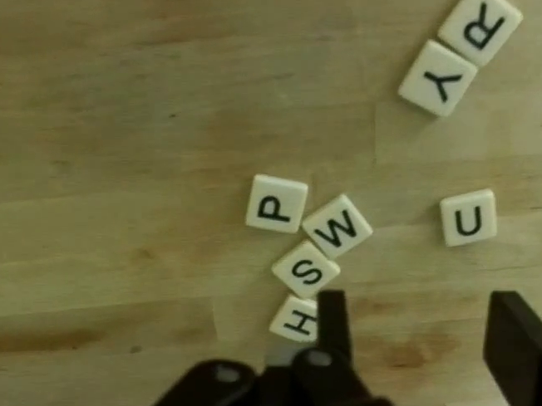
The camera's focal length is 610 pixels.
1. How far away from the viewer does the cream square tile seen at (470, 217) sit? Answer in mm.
217
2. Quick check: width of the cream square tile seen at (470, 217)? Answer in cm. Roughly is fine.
2
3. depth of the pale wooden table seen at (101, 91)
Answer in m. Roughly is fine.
0.19
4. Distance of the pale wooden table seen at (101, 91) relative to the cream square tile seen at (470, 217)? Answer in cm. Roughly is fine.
13
